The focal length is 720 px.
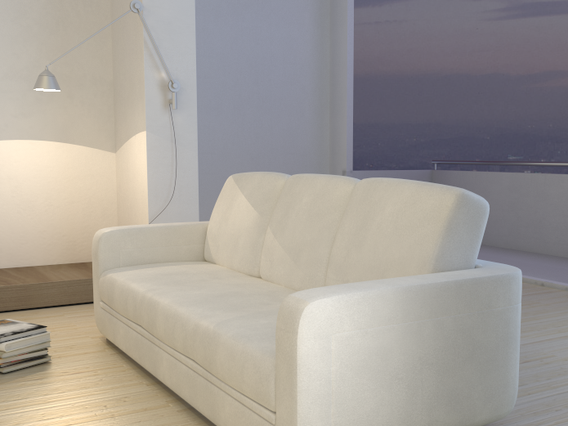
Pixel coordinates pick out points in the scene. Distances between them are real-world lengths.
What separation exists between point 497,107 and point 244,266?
7.46m

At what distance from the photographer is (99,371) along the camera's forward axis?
320 cm

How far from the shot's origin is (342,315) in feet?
6.50

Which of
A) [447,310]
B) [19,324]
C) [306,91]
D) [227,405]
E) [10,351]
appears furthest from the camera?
[306,91]

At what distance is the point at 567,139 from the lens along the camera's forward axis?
9.69 m

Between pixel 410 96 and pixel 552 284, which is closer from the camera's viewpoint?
pixel 552 284

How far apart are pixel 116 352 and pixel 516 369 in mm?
1964

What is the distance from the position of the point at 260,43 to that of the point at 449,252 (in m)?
5.20

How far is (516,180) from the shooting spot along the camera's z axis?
6.82 m

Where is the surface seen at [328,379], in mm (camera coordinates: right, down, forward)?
(121, 459, 1973)

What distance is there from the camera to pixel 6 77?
16.4 feet

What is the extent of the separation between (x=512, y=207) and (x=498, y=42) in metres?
3.91

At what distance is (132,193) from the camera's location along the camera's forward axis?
16.6 ft

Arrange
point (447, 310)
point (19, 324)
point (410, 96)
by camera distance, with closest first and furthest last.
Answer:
point (447, 310) < point (19, 324) < point (410, 96)

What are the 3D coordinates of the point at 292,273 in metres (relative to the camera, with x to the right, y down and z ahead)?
(0.04, 0.25, 3.04)

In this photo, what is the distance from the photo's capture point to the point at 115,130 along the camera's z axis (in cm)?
534

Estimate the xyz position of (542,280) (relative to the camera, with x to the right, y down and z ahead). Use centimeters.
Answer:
(189, 49, 518)

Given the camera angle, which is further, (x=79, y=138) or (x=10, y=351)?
(x=79, y=138)

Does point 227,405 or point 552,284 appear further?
point 552,284

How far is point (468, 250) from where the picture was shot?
93.8 inches

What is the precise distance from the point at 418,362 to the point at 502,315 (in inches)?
14.3

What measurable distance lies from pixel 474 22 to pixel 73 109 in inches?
261

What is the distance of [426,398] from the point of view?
7.05 ft
